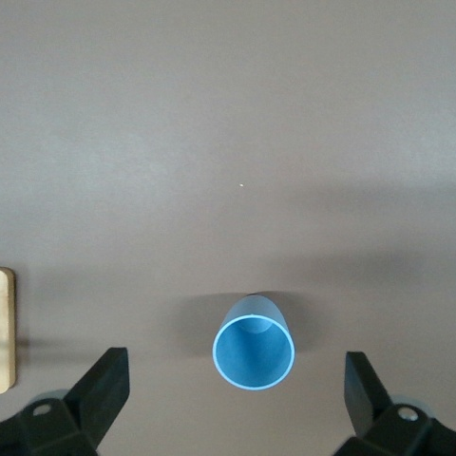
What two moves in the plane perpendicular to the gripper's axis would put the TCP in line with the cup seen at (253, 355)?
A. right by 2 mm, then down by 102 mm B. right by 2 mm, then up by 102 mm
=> A. right by 2 mm, then down by 102 mm
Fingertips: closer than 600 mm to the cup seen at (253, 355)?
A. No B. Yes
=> B. Yes
